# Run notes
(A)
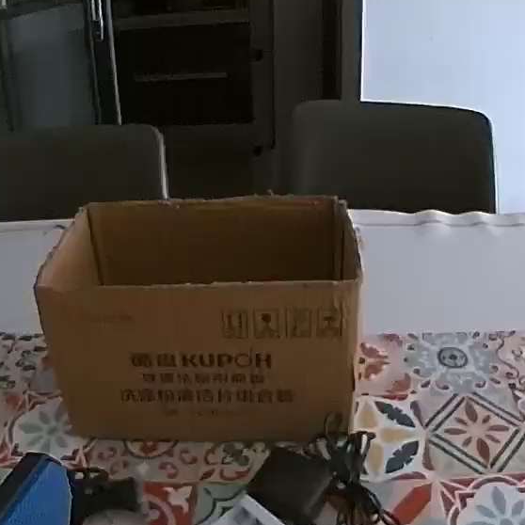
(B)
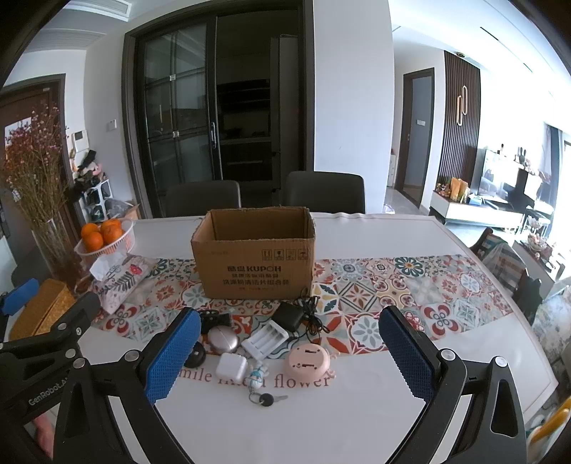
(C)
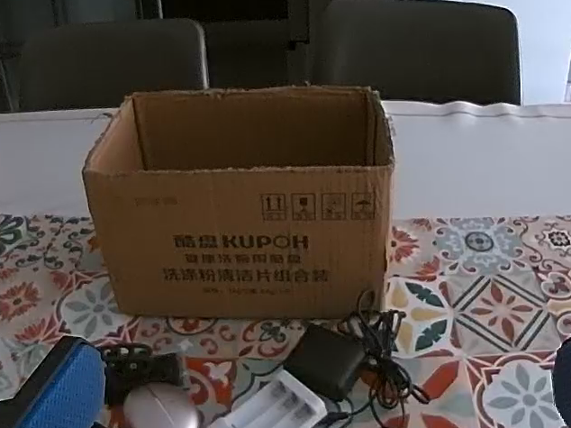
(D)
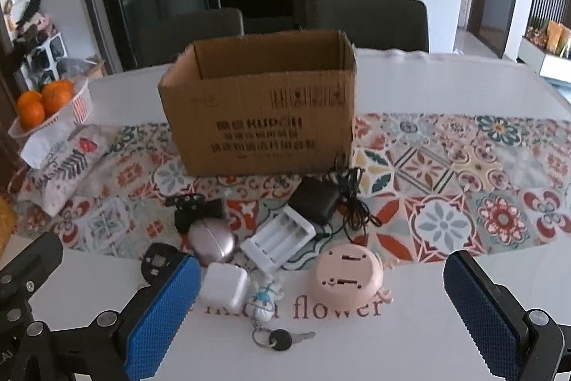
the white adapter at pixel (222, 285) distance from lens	264 millimeters
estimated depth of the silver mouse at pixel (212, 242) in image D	300 millimeters
